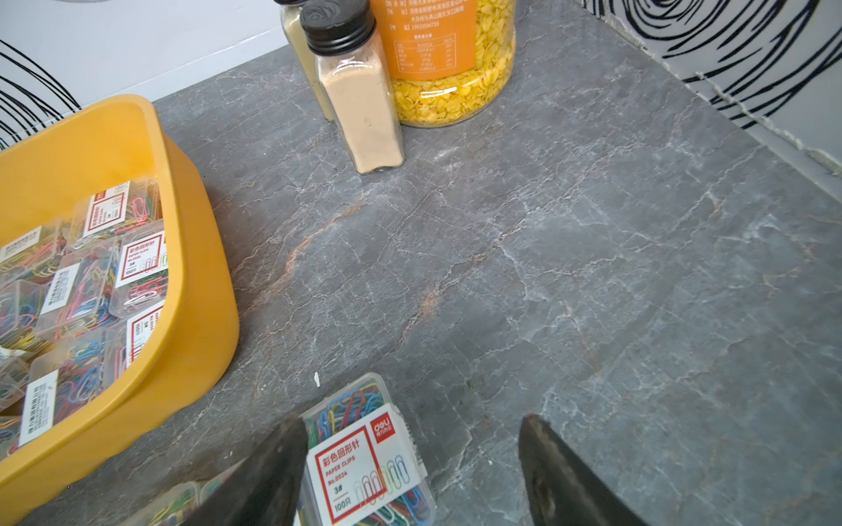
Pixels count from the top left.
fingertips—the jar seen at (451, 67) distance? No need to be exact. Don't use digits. twenty-two centimetres
